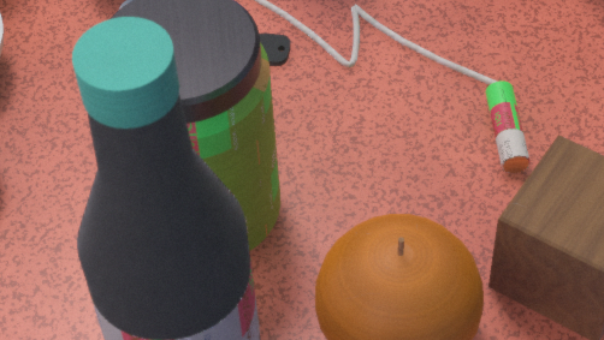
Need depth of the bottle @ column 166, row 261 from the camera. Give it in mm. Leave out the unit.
428
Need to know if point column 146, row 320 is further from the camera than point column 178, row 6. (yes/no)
No.
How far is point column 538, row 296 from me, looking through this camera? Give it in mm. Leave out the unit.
578
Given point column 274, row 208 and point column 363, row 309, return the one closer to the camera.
point column 363, row 309
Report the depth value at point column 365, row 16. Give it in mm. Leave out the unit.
708
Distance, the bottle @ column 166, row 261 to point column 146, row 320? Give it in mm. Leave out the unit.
29
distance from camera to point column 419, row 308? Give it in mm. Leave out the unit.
523
